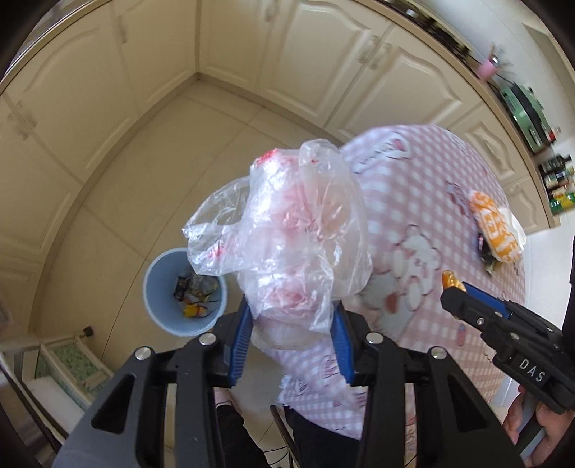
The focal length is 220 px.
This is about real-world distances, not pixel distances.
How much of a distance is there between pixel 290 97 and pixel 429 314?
1.040 meters

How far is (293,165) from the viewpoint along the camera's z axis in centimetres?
10.3

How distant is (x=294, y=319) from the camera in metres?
0.097

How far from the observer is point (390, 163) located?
0.225 m

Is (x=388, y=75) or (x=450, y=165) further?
(x=388, y=75)

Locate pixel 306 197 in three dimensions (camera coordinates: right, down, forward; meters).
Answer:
(0.008, -0.020, 0.101)

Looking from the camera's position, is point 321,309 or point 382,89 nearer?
point 321,309

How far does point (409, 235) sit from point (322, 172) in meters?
0.153

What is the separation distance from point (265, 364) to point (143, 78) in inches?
52.03

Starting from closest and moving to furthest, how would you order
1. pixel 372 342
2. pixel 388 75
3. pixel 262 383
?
1. pixel 372 342
2. pixel 388 75
3. pixel 262 383

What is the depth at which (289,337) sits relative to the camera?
0.351 feet

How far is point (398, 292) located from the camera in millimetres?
189

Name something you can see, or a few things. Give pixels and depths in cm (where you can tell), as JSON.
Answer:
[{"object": "blue bin", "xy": [155, 288], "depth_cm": 56.8}, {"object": "round table", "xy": [449, 202], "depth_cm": 24.6}, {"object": "orange-and-white packet", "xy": [498, 230]}, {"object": "cream cabinets", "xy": [90, 72]}, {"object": "crumpled plastic bag", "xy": [288, 230], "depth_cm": 9.8}]

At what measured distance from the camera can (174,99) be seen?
91.8cm

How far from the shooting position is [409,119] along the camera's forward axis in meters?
0.695

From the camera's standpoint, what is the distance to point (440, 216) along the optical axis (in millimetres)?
232

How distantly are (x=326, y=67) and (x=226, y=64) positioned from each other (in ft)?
1.725

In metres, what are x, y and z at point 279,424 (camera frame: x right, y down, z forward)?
(-0.038, 0.677, 0.606)
